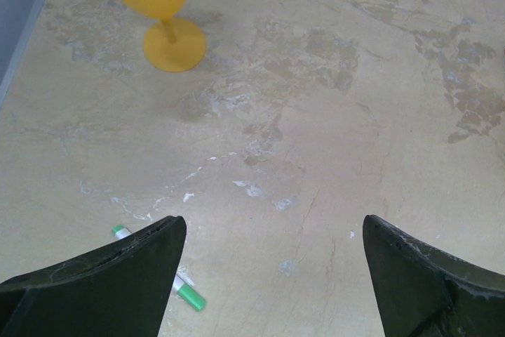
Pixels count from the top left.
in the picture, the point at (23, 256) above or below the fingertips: below
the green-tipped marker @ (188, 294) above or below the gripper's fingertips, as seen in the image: below
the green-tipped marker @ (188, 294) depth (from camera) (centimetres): 30.5
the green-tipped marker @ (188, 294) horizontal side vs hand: left
